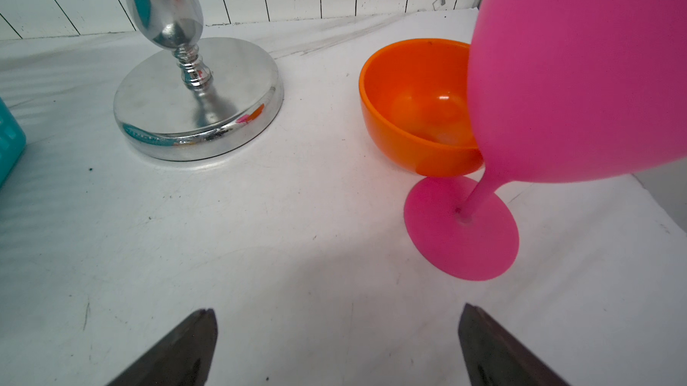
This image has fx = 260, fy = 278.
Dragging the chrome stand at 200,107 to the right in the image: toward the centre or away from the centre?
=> toward the centre
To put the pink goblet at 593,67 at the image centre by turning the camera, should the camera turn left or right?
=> right
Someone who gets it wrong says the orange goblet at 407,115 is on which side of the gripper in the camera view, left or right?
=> left
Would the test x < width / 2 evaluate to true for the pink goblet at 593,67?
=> no
